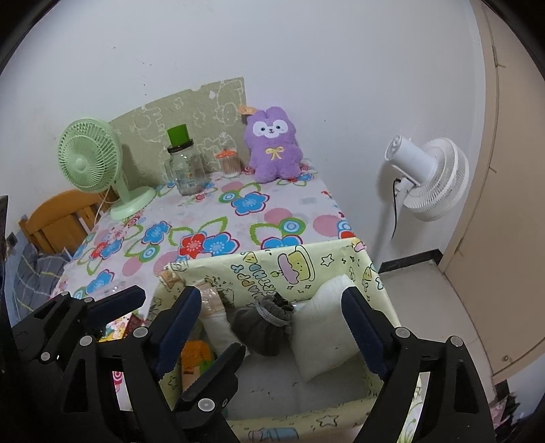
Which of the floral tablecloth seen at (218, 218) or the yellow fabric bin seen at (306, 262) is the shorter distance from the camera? The yellow fabric bin.
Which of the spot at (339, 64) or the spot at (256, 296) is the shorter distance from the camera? The spot at (256, 296).
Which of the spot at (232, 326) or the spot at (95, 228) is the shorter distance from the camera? The spot at (232, 326).
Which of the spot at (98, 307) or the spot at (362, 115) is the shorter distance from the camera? The spot at (98, 307).
